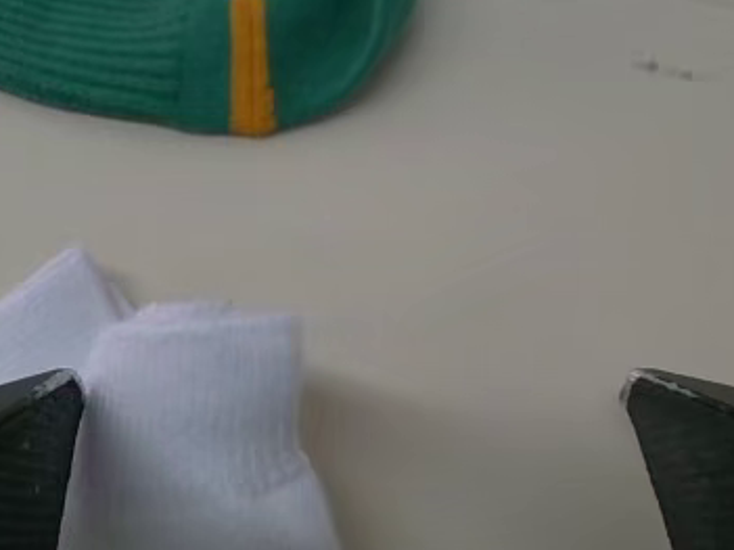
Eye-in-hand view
Q: closer to camera: point (712,86) or point (712,402)?
A: Point (712,402) is nearer the lens.
Q: Find the distance between point (647,410) and the camera. In cm, please.
A: It's 10.1 centimeters away.
Q: For this image, determine the depth of point (367,32). In cm, please.
A: Depth: 15.0 centimeters.
